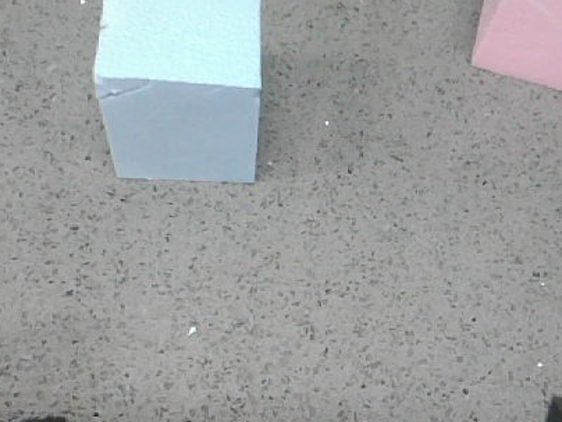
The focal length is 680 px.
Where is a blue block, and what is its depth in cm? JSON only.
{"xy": [178, 59], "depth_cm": 25.0}
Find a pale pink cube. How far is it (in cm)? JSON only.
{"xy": [558, 42], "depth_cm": 32.4}
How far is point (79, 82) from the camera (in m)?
0.315
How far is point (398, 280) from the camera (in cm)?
28.9
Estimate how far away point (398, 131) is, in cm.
32.4
